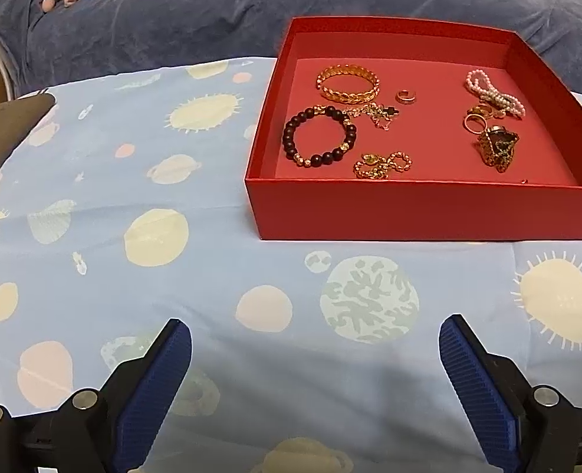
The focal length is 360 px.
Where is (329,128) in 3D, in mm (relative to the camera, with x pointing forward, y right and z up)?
(277, 30, 85)

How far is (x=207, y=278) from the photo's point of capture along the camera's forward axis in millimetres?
204

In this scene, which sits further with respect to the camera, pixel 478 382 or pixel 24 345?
pixel 24 345

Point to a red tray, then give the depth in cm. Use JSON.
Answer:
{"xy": [432, 209], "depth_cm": 18.2}

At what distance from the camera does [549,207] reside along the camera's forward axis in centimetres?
16.9

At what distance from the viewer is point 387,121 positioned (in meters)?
0.28

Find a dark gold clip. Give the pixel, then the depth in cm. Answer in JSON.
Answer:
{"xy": [496, 147], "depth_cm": 23.2}

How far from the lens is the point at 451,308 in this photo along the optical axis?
7.03 inches

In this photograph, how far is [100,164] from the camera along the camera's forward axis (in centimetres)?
27.7

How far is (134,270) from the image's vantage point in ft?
0.69

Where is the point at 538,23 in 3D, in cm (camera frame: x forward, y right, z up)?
(56.0, 53.1, 46.7)

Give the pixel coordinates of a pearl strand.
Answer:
[494,93]

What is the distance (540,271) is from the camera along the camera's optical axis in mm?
184

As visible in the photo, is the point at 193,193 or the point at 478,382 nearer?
the point at 478,382

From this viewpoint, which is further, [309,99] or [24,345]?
[309,99]

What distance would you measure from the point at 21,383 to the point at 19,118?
13.00 inches

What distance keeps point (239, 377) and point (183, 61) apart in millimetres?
808

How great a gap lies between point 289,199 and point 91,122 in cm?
26.5

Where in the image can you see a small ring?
(405, 97)

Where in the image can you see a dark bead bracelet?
[319,137]

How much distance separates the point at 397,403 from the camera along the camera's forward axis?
0.15 meters

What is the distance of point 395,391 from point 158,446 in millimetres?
117

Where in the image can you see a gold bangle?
(349, 83)
